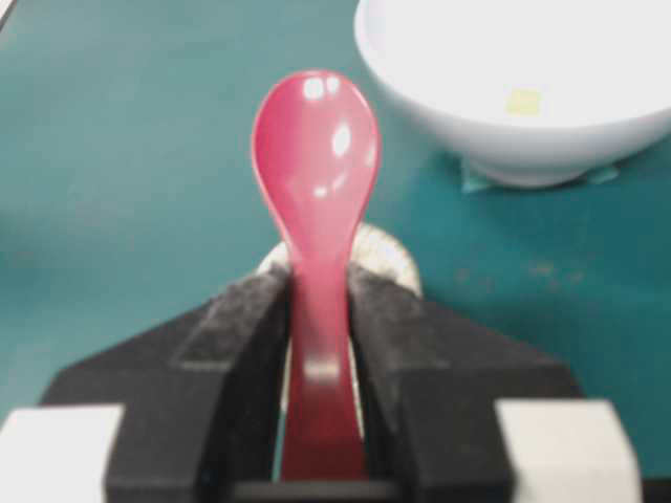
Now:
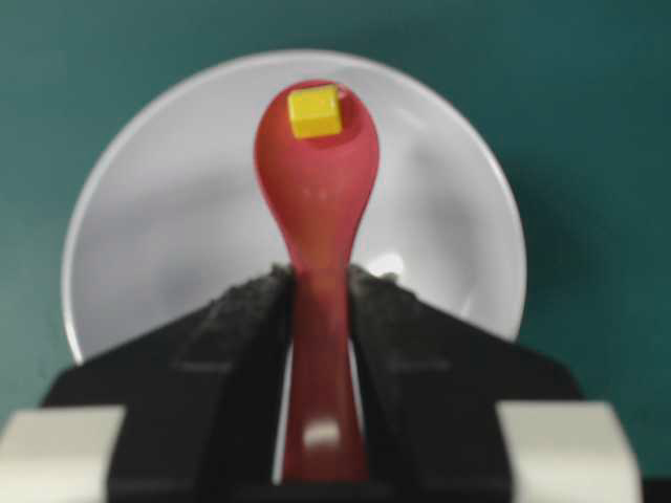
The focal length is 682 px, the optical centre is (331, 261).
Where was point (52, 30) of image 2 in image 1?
out of view
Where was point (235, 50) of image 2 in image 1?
out of view
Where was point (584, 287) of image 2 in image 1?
out of view
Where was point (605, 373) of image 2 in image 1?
out of view
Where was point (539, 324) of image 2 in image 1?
out of view
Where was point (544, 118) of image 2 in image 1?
out of view
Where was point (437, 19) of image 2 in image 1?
out of view
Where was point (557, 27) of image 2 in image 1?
out of view
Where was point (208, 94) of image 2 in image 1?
out of view
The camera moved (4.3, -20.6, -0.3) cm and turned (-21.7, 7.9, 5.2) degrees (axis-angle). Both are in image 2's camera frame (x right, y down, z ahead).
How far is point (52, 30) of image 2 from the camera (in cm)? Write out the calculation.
Same point in image 1: out of view, so can't triangulate
Depth by eye ≈ 34.1 cm
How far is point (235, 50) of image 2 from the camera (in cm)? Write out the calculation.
Same point in image 1: out of view, so can't triangulate
Depth by eye ≈ 33.1 cm
